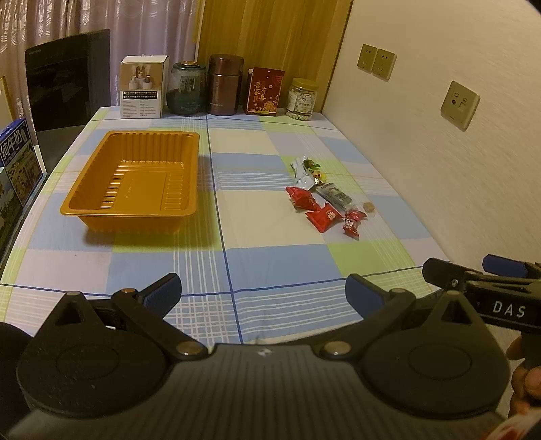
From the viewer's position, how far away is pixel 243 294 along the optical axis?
0.33 m

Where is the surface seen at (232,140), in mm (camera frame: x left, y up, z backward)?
(81, 199, -657)

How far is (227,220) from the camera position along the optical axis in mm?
434

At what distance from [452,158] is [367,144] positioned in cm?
31.7

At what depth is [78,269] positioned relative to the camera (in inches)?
11.59

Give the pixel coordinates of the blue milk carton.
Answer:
(15, 159)

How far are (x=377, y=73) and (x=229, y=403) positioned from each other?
0.83m

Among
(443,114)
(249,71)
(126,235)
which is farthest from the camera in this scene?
(249,71)

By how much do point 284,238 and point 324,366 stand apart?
37.1 centimetres

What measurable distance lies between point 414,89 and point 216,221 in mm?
582

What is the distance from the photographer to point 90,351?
1.92 inches

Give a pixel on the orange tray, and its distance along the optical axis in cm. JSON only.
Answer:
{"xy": [134, 184], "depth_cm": 45.4}

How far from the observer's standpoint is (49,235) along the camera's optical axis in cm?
31.6

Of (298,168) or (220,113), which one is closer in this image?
(298,168)

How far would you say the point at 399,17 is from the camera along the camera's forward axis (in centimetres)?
47.7

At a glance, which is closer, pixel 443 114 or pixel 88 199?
pixel 88 199

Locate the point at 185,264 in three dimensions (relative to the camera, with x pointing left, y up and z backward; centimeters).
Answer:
(11.2, -7.3, -35.1)

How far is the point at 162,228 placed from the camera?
0.36 metres

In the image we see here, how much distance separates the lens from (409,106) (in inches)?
21.03
